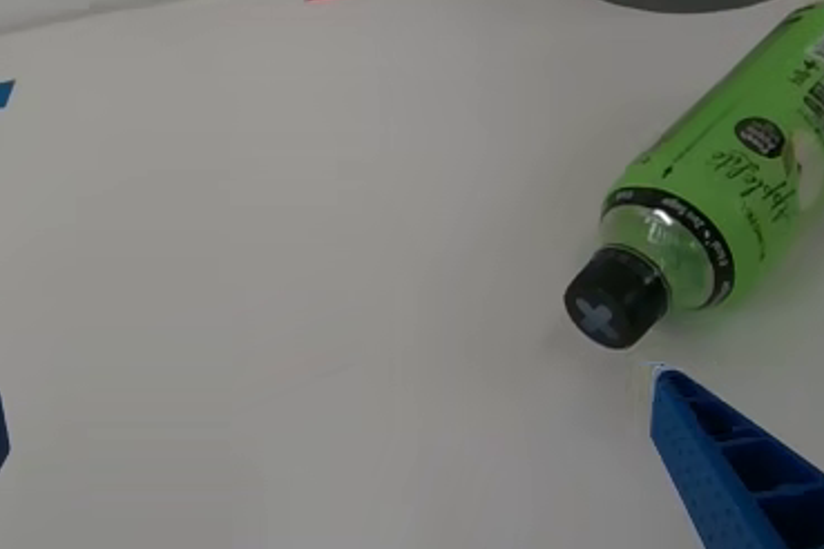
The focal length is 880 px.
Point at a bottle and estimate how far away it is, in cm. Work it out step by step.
Position in the image: (724, 193)
Endpoints: (683, 118), (794, 237)
Apparent size = sqrt((794 - 683)^2 + (237 - 118)^2) = 163 px
Actual size ≈ 6.0 cm
Distance from the camera = focal length * actual size / apparent size = 880 * 6.0 / 163 = 32.4 cm
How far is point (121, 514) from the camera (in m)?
0.314
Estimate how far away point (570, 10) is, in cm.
55.8
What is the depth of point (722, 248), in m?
0.308
